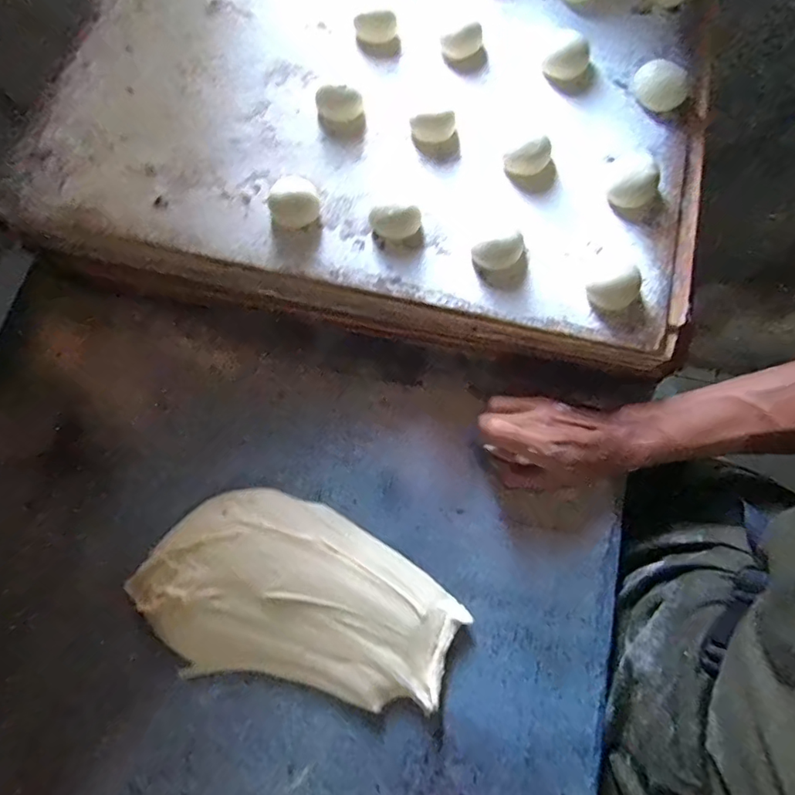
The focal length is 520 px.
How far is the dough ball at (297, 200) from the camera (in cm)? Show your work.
Endpoints: (293, 175), (293, 231)
Physical size ≈ 4.7 cm
Size in pixels = 231 - 175 = 56 px
Depth = focal length * physical size / size in pixels = 520 * 4.7 / 56 = 43.6 cm
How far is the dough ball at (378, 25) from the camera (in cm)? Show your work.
Endpoints: (354, 27), (397, 27)
Physical size ≈ 4.2 cm
Size in pixels = 397 - 354 = 43 px
Depth = focal length * physical size / size in pixels = 520 * 4.2 / 43 = 50.8 cm
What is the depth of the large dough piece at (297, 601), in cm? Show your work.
Endpoints: (143, 561), (467, 625)
Physical size ≈ 28.0 cm
Size in pixels = sqrt((467 - 143)^2 + (625 - 561)^2) = 330 px
Depth = focal length * physical size / size in pixels = 520 * 28.0 / 330 = 44.1 cm
